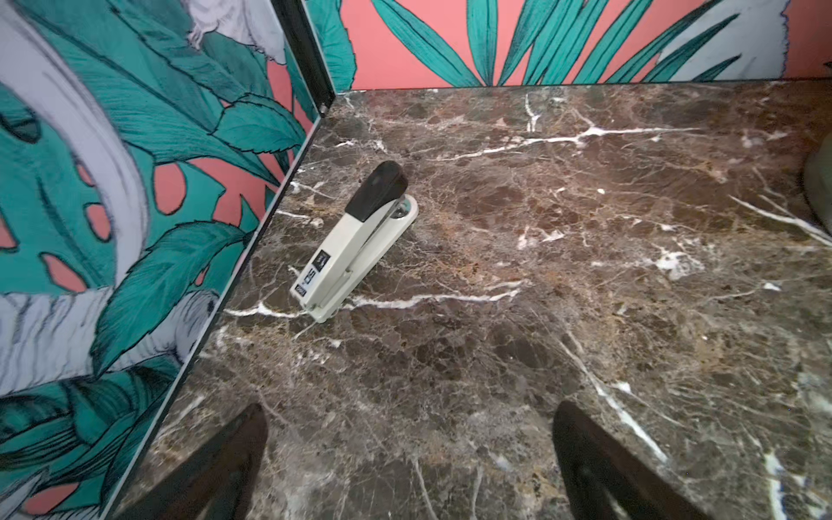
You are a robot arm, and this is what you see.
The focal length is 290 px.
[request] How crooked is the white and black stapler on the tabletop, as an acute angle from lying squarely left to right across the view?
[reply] 52 degrees
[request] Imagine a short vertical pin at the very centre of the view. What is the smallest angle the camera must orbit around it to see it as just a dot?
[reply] 32 degrees
